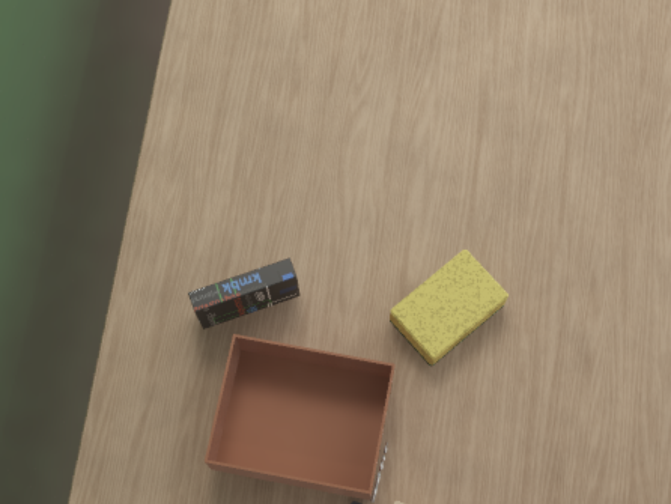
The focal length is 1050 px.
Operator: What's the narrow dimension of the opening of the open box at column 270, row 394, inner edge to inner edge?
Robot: around 12.4 centimeters
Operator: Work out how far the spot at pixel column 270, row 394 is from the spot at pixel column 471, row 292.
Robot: around 23.2 centimeters
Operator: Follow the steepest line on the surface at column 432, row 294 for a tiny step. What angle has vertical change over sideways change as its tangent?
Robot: around 0 deg
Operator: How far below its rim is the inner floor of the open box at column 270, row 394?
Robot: around 5.3 centimeters
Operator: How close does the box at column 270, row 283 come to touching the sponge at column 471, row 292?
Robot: around 9.7 centimeters
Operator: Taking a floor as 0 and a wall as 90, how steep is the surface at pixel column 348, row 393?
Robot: around 0 deg
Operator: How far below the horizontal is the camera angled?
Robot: around 70 deg
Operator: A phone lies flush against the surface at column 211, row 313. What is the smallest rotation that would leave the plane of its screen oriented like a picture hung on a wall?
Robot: around 1 deg
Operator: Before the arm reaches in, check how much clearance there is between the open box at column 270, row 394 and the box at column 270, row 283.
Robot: around 3.2 centimeters
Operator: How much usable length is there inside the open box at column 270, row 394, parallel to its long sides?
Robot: around 15.8 centimeters
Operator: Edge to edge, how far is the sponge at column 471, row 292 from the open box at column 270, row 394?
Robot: around 3.6 centimeters
